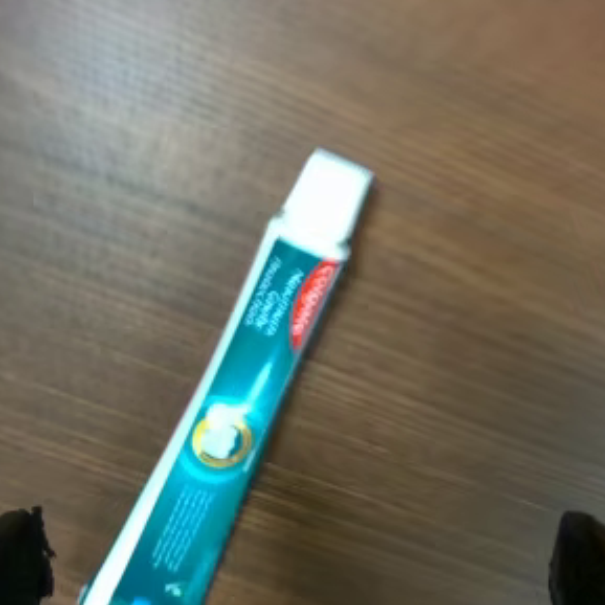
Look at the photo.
Taking horizontal pixel position as a number rising toward the right, does the teal toothpaste tube score lower than the white cap at [323, 208]? Answer: Yes.
Compared with the spot now at the image centre, does the teal toothpaste tube slip out of the picture later or earlier when the camera turns right? Answer: Earlier.
Sweeping your gaze down the frame from its upper edge, which would you notice first, the teal toothpaste tube or the white cap at [323, 208]? Answer: The white cap.
